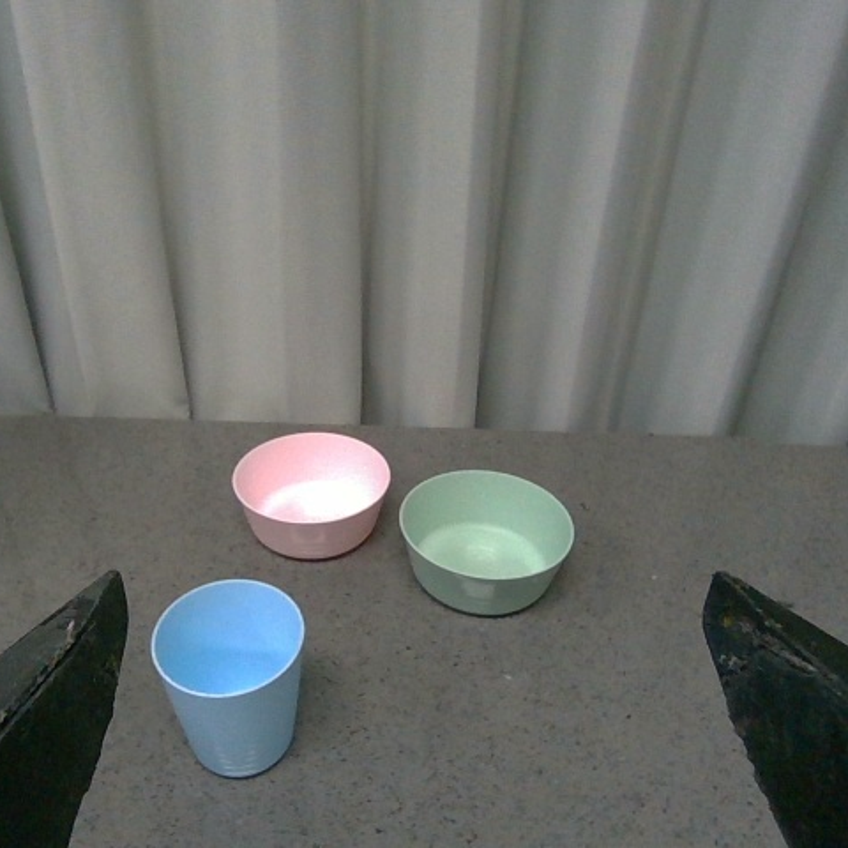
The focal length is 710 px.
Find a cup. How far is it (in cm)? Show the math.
Location: (227, 643)
Edge pixels: (228, 580), (228, 776)
Size in the image = 776 - 580 = 196 px
True size ≈ 10.1 cm
Depth = focal length × true size / size in the image = 710 × 10.1 / 196 = 36.6 cm
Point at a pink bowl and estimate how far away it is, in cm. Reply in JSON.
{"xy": [310, 490], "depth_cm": 59.5}
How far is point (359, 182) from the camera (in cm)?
59.7
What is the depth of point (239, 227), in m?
0.608
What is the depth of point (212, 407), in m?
0.715
